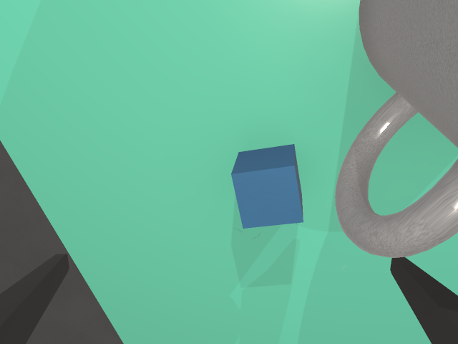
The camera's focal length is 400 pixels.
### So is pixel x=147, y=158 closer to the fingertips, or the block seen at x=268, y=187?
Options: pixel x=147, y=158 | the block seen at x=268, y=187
the block seen at x=268, y=187

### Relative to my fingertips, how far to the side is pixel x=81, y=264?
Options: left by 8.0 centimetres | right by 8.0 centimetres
left by 8.0 centimetres

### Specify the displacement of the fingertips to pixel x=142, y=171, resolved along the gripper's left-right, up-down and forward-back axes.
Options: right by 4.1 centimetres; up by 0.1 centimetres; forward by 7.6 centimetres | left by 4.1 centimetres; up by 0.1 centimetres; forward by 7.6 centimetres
left by 4.1 centimetres; up by 0.1 centimetres; forward by 7.6 centimetres

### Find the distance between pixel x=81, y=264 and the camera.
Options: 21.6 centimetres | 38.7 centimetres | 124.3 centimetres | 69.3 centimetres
21.6 centimetres

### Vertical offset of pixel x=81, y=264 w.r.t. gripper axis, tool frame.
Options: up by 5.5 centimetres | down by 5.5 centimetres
down by 5.5 centimetres

